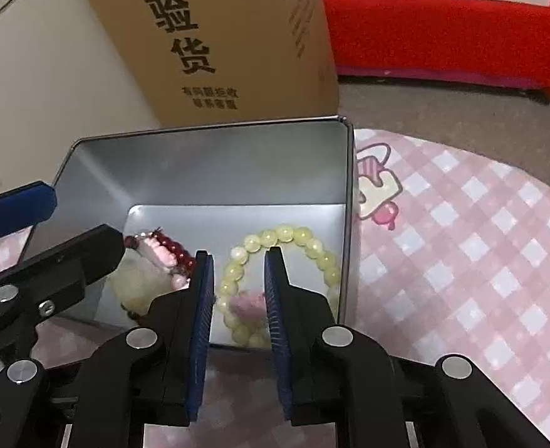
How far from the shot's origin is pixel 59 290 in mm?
102

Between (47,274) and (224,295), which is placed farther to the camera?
(224,295)

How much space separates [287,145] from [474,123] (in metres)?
1.12

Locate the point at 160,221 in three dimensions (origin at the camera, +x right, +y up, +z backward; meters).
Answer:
(-0.070, 0.001, -0.230)

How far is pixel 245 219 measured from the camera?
218mm

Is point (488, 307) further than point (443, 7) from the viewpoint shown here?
No

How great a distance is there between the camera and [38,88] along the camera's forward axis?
2.231ft

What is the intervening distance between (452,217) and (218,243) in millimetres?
128

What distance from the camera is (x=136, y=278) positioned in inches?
8.00

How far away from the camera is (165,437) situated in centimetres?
16.5

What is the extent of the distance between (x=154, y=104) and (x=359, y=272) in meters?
0.98

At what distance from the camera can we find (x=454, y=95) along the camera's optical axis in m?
1.14

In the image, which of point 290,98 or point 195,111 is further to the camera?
point 195,111

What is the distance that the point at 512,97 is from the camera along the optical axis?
107.1 centimetres

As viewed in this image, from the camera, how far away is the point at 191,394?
0.07 m

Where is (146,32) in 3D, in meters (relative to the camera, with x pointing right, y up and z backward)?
(-0.290, 0.434, -0.774)

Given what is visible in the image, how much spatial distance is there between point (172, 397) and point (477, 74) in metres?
1.25
